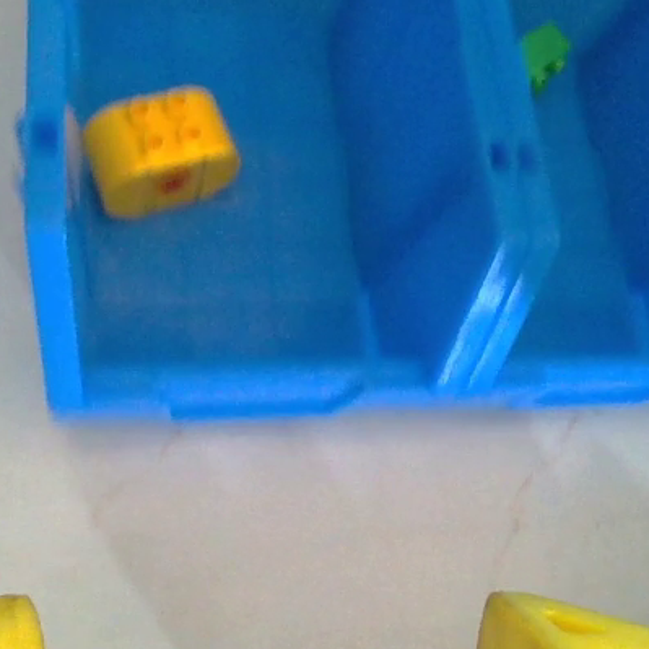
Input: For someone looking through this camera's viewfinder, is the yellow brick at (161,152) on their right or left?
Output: left
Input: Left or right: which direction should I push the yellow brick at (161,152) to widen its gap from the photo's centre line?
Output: left
